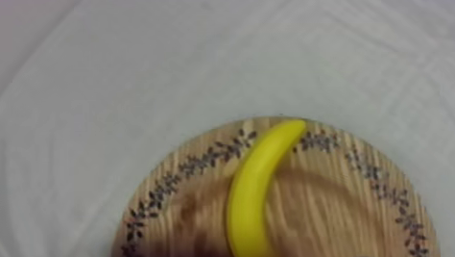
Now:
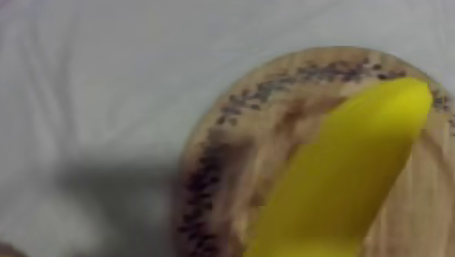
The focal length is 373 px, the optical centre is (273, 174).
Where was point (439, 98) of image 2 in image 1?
[326, 137]
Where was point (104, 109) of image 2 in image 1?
[43, 252]
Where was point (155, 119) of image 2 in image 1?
[83, 250]
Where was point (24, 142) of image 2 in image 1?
out of view
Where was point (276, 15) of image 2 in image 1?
[150, 121]
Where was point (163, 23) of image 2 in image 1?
[63, 163]
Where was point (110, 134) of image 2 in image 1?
out of view
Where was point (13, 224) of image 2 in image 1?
out of view
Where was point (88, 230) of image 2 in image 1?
out of view
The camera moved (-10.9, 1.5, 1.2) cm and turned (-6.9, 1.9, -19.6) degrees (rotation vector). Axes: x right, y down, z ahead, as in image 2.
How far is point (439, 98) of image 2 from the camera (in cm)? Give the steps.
Same point in image 1: (326, 137)
Lens distortion: too large to triangulate
Depth ≈ 33.7 cm
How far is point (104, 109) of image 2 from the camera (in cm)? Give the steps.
Same point in image 1: (43, 252)
Lens distortion: too large to triangulate
Depth ≈ 32.5 cm
